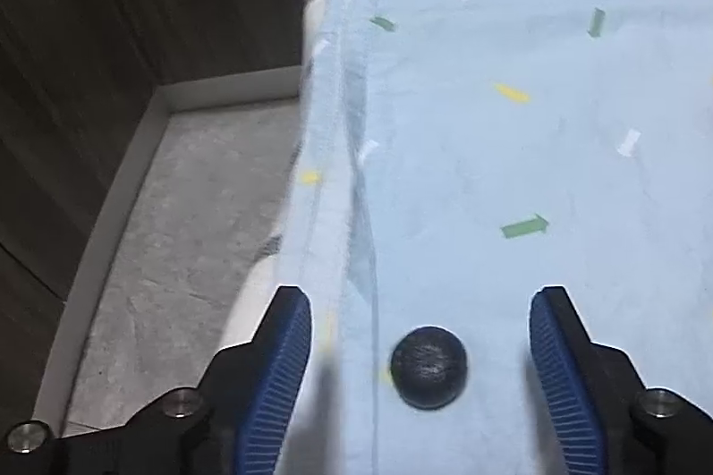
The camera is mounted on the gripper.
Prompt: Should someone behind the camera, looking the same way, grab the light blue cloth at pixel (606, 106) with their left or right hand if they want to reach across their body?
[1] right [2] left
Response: 2

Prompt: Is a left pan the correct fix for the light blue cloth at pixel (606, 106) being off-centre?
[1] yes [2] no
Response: 2

